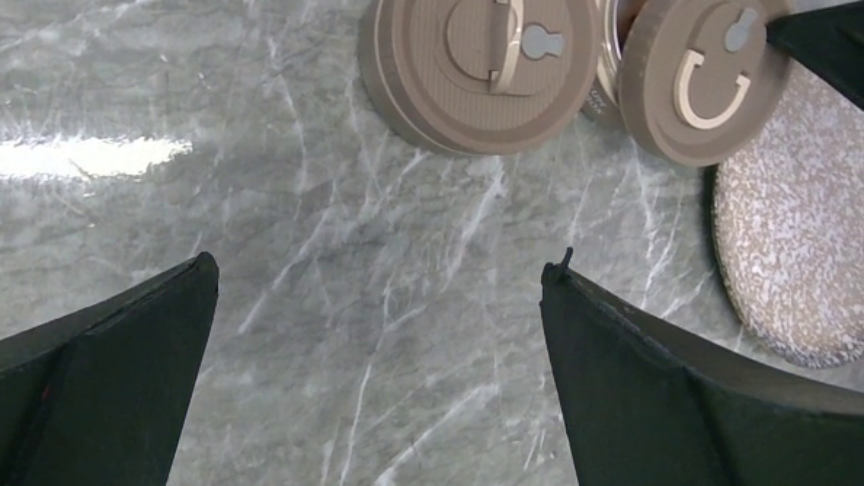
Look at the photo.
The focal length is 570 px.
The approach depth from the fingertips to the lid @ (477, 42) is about 6.2 inches.
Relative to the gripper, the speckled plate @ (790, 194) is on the right.
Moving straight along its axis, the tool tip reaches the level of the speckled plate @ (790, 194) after 8.3 inches.
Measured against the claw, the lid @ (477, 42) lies right.
